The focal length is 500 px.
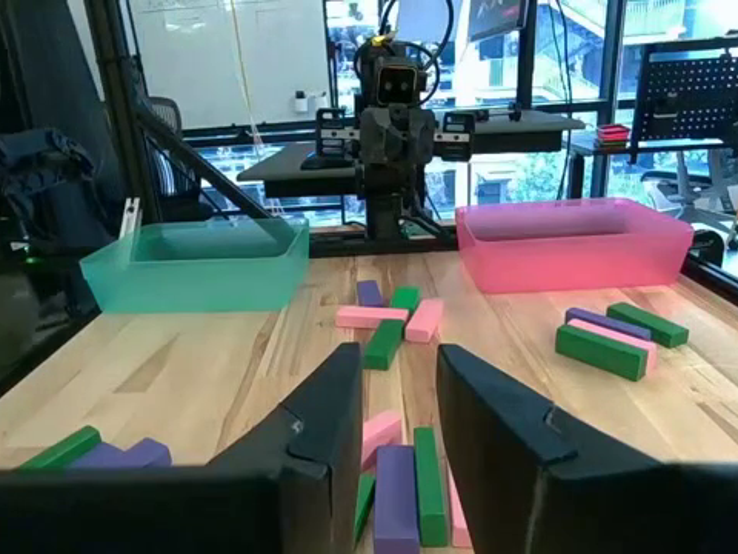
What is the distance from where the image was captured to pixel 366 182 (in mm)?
717

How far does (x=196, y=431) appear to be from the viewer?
38.2 cm

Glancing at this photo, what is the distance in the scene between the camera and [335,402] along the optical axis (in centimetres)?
7.6

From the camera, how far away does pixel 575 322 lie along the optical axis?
0.463 meters

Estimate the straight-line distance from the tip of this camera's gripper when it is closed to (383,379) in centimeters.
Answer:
33.5

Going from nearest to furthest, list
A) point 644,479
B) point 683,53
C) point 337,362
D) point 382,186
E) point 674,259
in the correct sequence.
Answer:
point 644,479
point 337,362
point 674,259
point 382,186
point 683,53

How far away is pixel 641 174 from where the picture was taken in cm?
343.5

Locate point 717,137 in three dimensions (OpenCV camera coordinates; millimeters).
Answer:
(1508, -603, 2164)

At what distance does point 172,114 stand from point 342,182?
6.515ft

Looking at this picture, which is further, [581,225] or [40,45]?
[40,45]

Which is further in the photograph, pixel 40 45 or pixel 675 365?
pixel 40 45

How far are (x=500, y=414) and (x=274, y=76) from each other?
129.24 inches

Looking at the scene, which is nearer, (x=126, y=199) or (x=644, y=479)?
(x=644, y=479)

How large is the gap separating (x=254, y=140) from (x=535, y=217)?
103.54 inches

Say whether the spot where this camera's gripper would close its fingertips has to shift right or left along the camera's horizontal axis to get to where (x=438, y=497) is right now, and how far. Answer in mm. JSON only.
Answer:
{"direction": "right", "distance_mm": 30}

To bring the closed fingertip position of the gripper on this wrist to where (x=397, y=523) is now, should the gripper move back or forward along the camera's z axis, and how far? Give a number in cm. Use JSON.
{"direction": "forward", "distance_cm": 16.4}

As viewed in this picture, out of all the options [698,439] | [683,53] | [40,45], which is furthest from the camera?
[40,45]

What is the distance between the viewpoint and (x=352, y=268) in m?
0.705

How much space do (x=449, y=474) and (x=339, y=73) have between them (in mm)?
3073

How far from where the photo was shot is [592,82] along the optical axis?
130.62 inches

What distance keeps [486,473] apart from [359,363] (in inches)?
1.21

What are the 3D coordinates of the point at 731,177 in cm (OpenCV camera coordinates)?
(231.4, -63.4, 319.5)

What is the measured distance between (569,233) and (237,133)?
9.069 ft

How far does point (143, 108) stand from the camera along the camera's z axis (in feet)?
2.278

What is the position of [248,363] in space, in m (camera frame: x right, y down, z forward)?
(-0.115, 0.083, 0.474)

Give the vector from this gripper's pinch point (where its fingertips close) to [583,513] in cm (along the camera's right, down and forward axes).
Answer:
(1.3, 0.6, -5.7)

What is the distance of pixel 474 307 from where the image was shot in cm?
56.7
